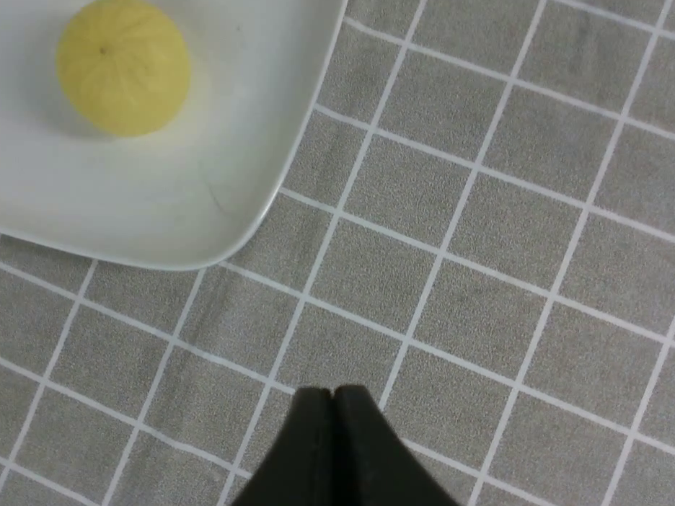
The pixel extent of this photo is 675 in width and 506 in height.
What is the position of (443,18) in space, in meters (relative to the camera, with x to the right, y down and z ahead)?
(0.047, -0.105, 0.298)

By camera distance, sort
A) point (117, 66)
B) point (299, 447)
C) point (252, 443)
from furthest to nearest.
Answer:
point (252, 443), point (117, 66), point (299, 447)

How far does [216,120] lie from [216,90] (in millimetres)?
14

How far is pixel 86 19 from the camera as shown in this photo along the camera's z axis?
26.8 centimetres

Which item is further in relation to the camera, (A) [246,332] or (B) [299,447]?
(A) [246,332]

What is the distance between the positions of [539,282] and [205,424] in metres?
0.157

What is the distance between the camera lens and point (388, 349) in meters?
0.284

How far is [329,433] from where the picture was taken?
9.6cm

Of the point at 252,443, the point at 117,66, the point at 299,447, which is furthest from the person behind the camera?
the point at 252,443

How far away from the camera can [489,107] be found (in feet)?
0.960

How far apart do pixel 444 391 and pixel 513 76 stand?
0.461 ft

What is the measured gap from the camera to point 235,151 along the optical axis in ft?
0.958

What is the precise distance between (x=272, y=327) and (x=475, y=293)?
0.293 feet

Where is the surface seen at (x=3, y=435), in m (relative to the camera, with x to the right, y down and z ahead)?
(-0.153, 0.084, 0.293)

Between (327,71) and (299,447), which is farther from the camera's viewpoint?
(327,71)

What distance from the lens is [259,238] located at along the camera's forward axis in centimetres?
29.3

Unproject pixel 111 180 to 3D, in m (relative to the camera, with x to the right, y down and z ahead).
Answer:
(-0.104, -0.033, 0.297)

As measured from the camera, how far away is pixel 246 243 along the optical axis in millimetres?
294

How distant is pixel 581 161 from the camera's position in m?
0.287

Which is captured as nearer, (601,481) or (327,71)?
(601,481)

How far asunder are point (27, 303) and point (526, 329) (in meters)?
0.225

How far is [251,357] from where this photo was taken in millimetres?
288

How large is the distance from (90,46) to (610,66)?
0.718 feet
